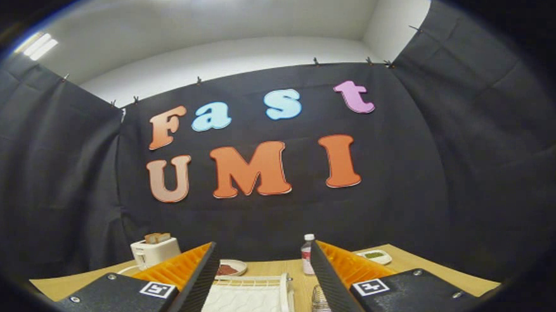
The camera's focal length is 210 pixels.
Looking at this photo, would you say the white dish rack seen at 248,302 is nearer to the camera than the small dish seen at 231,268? yes
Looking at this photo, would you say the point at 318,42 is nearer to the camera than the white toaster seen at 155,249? no
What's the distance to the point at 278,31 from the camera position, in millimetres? The camera is 1626mm from the point at 278,31.
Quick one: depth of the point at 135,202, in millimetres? It's roughly 960mm from the lens.
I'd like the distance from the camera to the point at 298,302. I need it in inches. About 15.4in from the camera.
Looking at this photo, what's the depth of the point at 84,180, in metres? It's roughly 0.751m from the lens.
